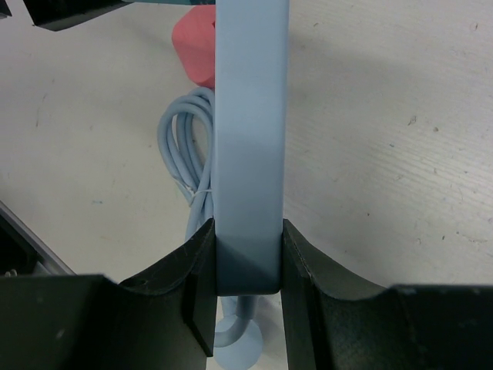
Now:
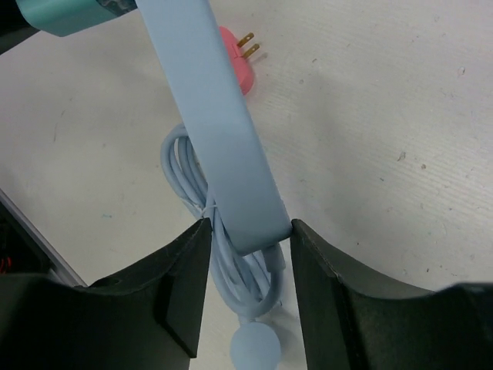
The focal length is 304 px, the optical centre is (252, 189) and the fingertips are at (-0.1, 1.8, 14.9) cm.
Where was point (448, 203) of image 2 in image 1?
[463, 166]
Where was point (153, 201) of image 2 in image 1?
[146, 184]
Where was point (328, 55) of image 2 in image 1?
[331, 18]
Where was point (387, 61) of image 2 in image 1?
[393, 21]
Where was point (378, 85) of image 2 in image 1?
[385, 47]
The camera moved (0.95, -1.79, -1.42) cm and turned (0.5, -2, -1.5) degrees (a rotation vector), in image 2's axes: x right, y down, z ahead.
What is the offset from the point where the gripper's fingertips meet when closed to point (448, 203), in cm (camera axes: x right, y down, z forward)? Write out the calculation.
Same point in image 1: (463, 166)
Lens distortion: small
Without the rotation = (463, 166) rotated by (-0.5, 2, 1.5) degrees = (480, 174)
Parallax in x = 480 - 448 = 32 px
Pixels from centre = 480 - 252 = 228 px
Depth = (focal length * move right - pixels from centre * move ahead) / parallax = (304 * 0.95 - 228 * (-1.42)) / 32 = (288.8 - (-323.76)) / 32 = 612.56 / 32 = 19.1 cm
Right of the camera = (x - centre x) * depth / focal length = (448 - 252) * 19.1 / 304 = 12.3 cm
Down from the camera = (y - centre y) * depth / focal length = (203 - 189) * 19.1 / 304 = 0.9 cm
Offset = (right, down, depth) - fingertips = (12.3, 0.9, 19.1) - (-0.1, 1.8, 14.9) = (12.4, -0.9, 4.2) cm
Would the fingertips close on that exact spot? no
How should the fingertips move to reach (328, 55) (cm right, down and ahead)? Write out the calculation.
Same point in image 1: (331, 18)
Lens distortion: small
Without the rotation = (331, 18) rotated by (-0.5, 2, 1.5) degrees = (346, 22)
Parallax in y = 22 - 55 = -33 px
Pixels from centre = 22 - 189 = -167 px
Depth = (focal length * move down - pixels from centre * move ahead) / parallax = (304 * (-1.79) - (-167) * (-1.42)) / (-33) = (-544.16 - 237.14) / (-33) = -781.3 / (-33) = 23.7 cm
Right of the camera = (x - centre x) * depth / focal length = (328 - 252) * 23.7 / 304 = 5.9 cm
Down from the camera = (y - centre y) * depth / focal length = (55 - 189) * 23.7 / 304 = -10.4 cm
Offset = (right, down, depth) - fingertips = (5.9, -10.4, 23.7) - (-0.1, 1.8, 14.9) = (6.0, -12.2, 8.8) cm
Would the fingertips close on that exact spot? no
